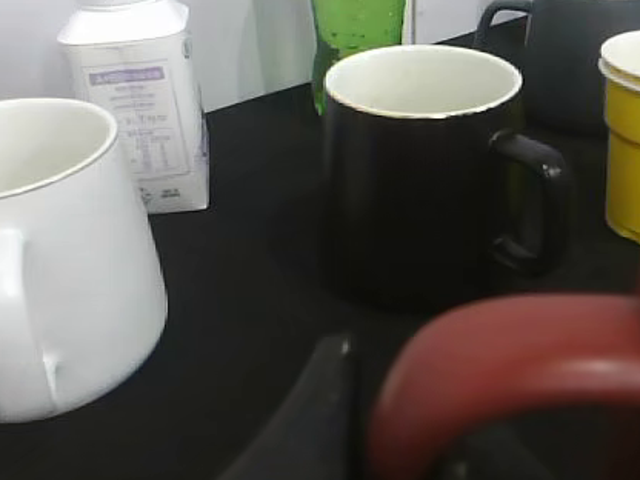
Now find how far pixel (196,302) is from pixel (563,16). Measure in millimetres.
269 mm
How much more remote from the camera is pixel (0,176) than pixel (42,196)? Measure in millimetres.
63 mm
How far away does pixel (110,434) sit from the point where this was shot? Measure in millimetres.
260 mm
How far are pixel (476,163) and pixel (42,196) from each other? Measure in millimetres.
149 mm
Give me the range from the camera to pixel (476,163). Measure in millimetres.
279 mm
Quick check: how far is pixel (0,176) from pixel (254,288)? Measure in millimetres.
107 mm
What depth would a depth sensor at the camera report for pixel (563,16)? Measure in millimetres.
425 mm
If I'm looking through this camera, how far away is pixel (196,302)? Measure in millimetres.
317 mm
